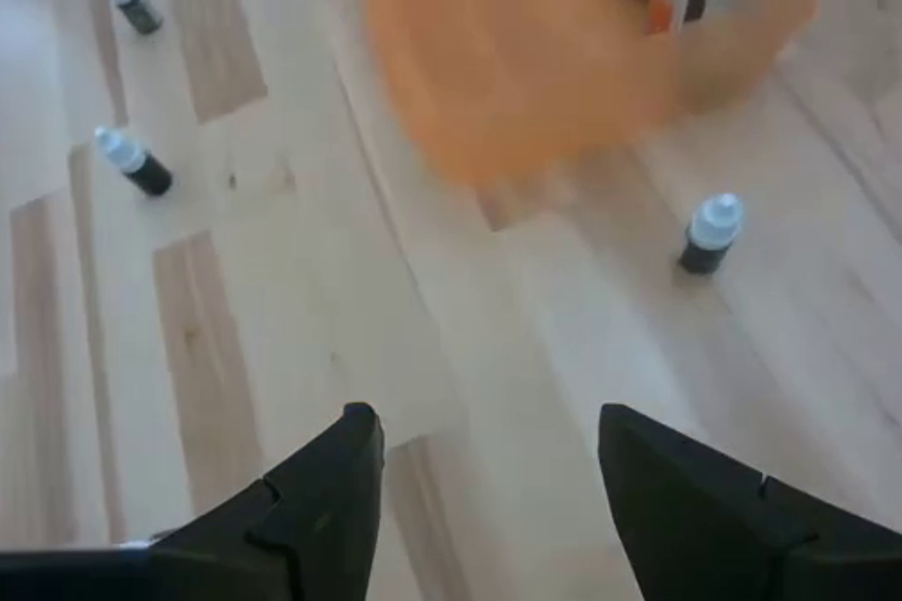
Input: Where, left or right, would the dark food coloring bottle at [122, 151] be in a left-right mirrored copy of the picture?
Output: right
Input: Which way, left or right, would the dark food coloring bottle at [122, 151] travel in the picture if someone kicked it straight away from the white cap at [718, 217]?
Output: left
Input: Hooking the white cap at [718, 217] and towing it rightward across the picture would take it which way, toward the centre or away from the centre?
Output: away from the centre
